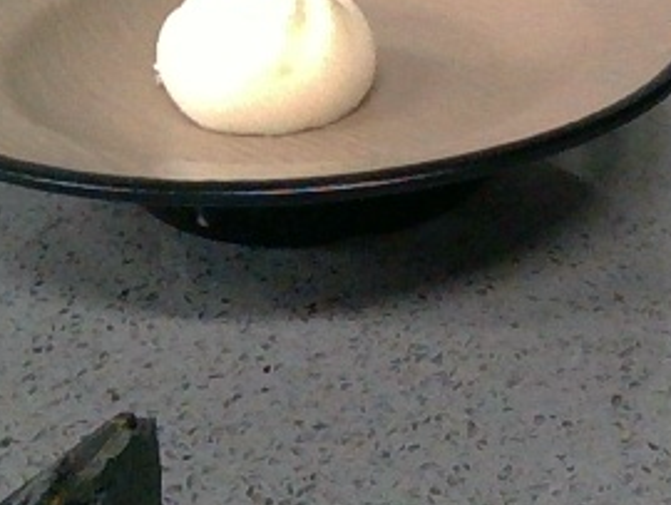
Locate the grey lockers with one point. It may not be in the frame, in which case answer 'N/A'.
N/A

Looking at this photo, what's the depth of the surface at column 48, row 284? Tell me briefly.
Somewhere near 251 millimetres.

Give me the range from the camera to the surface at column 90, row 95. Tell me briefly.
Roughly 294 millimetres from the viewpoint.

